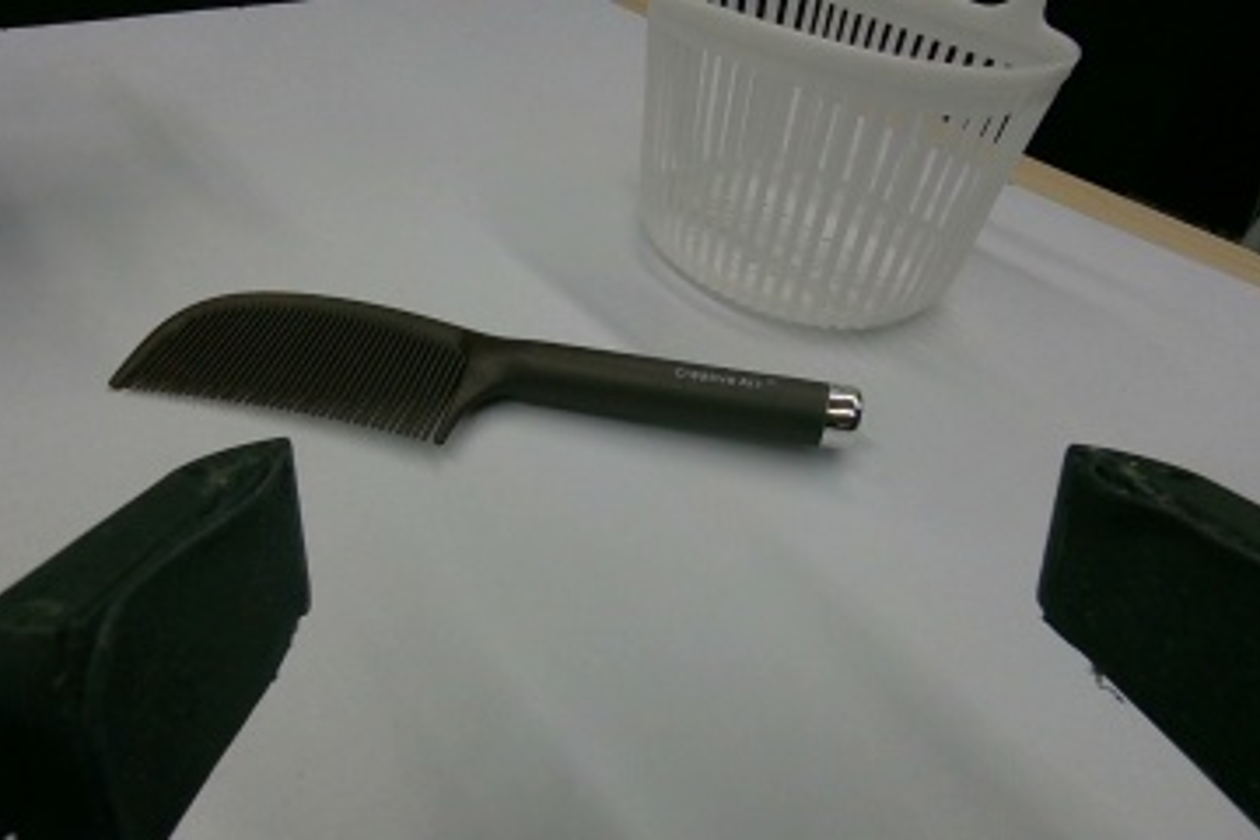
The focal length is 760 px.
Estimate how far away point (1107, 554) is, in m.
0.078
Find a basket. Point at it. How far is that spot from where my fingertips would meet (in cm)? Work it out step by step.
Where the fingertips would meet: pixel (667, 463), depth ≈ 11.2 cm
Basket: pixel (848, 148), depth ≈ 22.0 cm
Forward = object depth − fingertip depth = 22.0 − 11.2 = 10.8 cm
Right of the fingertips ≈ 6.1 cm
Down from the fingertips ≈ -8.5 cm
Distance = √(forward² + right² + down²) = √(10.8² + 6.1² + (-8.5)²) = 15.0 cm
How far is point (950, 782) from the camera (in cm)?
15.8
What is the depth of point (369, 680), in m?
0.165
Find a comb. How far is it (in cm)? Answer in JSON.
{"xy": [463, 372], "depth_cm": 22.6}
